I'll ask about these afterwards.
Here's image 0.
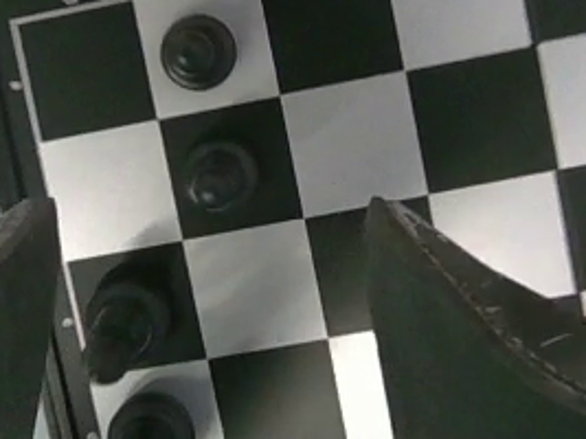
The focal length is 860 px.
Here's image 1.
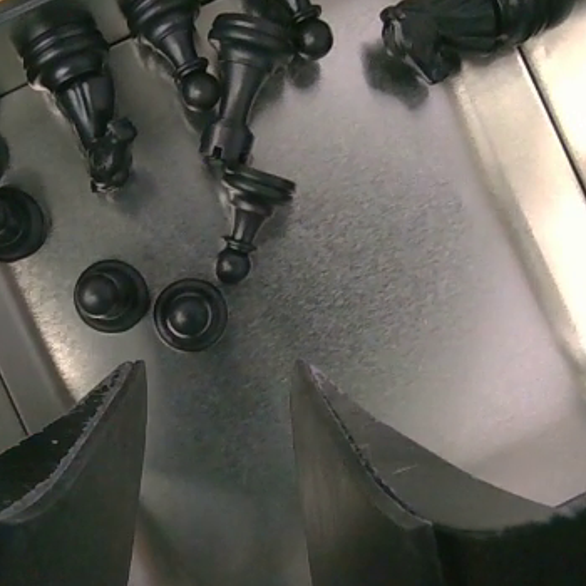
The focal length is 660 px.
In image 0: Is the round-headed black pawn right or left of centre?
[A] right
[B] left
B

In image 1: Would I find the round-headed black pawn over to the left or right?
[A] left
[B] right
A

